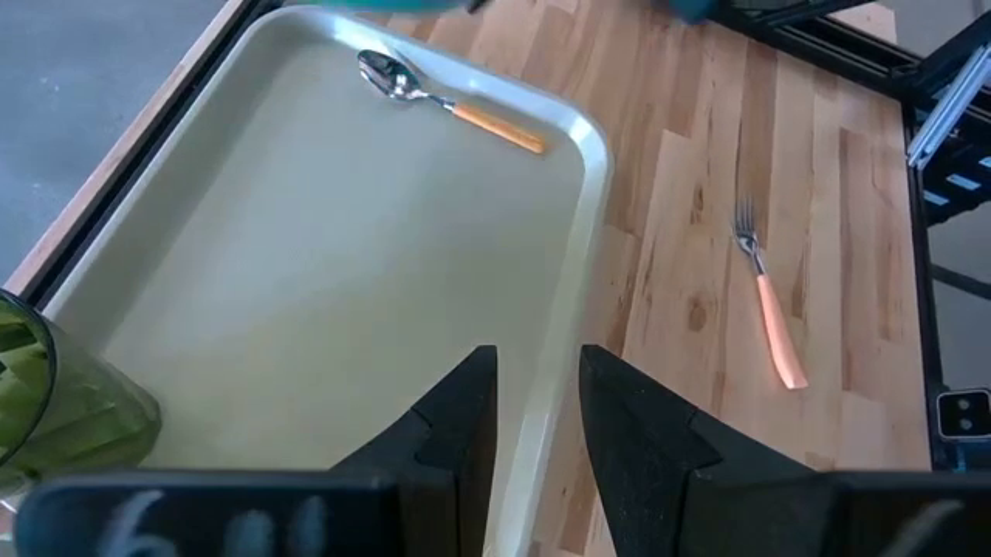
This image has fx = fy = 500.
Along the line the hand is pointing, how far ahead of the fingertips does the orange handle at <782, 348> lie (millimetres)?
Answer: 321
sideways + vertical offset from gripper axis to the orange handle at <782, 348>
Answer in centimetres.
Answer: right by 25.4; down by 16.1
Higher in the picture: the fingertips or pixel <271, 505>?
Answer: The fingertips
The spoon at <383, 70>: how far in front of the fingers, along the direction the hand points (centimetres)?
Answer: 39.9
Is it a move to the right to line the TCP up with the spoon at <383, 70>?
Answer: No
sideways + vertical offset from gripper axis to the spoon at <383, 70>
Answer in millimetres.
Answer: left by 118; up by 82
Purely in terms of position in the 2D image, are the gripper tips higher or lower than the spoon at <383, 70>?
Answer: Lower
